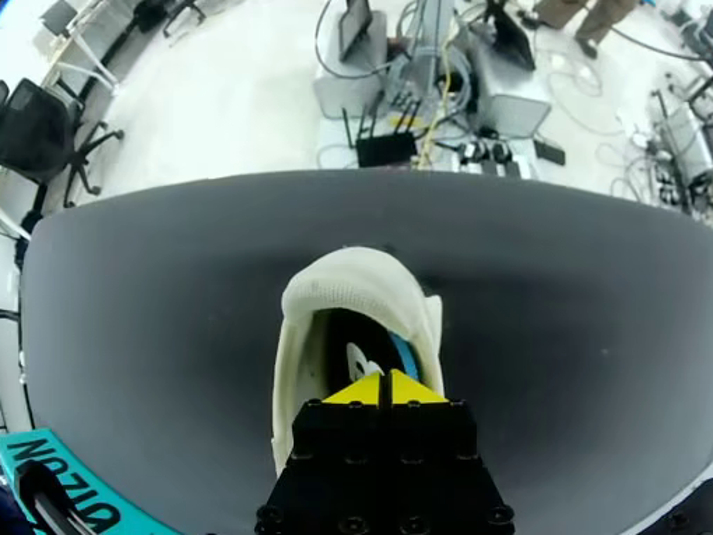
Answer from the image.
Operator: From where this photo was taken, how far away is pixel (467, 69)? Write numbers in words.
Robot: Seventy-eight centimetres
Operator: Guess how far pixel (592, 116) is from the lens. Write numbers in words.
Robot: Ninety-eight centimetres
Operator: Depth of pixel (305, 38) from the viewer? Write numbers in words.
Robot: One hundred twenty-five centimetres
